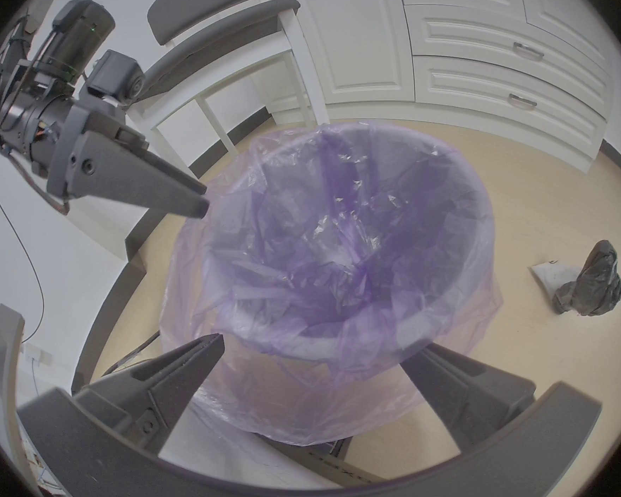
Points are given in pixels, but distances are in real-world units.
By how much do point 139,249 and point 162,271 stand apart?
384 mm

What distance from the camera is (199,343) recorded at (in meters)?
0.070

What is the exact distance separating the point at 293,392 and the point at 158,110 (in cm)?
56.4

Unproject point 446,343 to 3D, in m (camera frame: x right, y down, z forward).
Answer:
(0.217, 0.151, 0.232)

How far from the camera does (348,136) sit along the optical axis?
0.584 feet

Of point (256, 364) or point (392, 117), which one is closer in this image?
point (256, 364)

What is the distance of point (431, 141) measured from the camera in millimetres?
130

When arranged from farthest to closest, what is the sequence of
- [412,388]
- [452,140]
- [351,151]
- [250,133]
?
[250,133], [452,140], [412,388], [351,151]

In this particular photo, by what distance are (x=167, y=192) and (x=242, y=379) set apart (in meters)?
0.362

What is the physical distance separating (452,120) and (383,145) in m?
0.696

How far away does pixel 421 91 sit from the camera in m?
0.476

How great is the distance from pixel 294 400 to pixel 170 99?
572 millimetres

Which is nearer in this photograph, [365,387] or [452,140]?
[365,387]

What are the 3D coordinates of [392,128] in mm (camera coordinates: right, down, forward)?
(81, -117, 151)

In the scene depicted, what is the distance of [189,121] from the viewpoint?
2.438ft

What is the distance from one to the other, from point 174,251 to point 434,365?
0.781m

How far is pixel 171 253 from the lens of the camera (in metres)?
0.598

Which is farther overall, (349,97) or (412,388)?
(349,97)

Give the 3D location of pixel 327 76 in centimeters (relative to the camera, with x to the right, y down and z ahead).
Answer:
(7.9, -72.8, 59.4)

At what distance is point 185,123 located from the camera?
72.9 cm

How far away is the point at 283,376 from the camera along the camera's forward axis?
0.912 feet

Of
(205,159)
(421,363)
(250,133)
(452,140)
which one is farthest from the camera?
(250,133)

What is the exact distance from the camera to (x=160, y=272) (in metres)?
0.564
